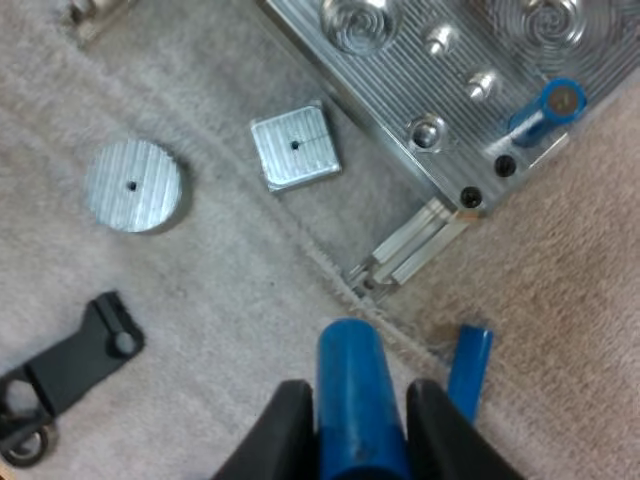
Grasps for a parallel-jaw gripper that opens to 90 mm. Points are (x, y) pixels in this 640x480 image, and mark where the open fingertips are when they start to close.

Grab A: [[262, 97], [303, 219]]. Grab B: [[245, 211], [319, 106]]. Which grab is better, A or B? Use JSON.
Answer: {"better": "A", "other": "blocked"}

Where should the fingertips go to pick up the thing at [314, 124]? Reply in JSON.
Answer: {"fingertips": [[257, 98], [336, 209]]}

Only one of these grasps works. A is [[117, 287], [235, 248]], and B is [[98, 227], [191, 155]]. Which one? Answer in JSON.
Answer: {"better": "B", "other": "misses"}

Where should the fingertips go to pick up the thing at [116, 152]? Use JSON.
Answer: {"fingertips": [[119, 249], [169, 132]]}

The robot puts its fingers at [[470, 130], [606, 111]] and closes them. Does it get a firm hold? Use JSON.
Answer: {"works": true}

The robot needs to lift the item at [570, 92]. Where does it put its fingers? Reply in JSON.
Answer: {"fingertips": [[510, 84], [565, 155]]}

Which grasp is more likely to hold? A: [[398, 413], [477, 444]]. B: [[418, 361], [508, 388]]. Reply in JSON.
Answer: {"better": "B", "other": "misses"}

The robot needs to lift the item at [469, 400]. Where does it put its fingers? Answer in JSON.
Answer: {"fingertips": [[430, 357], [500, 375]]}

